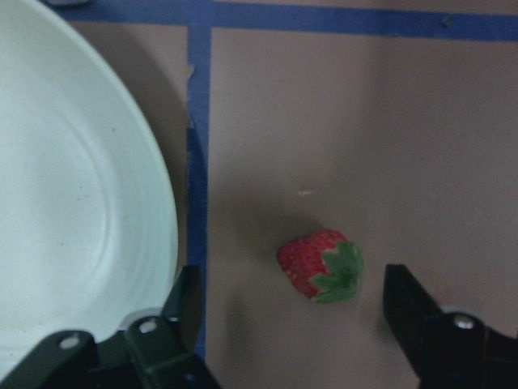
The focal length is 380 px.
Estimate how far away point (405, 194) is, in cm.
17.4
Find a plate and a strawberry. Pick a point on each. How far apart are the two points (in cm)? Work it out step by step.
Plate: pixel (89, 232), depth ≈ 17.5 cm
Strawberry: pixel (322, 263), depth ≈ 15.6 cm
Offset in the image plane ≈ 10.5 cm
Depth offset = 17.5 - 15.6 = 1.9 cm
Straight-line distance = √(offset in the image plane² + depth offset²) = √(10.5² + 1.9²) = 10.7 cm
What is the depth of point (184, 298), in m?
0.124
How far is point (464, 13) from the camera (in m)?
0.151
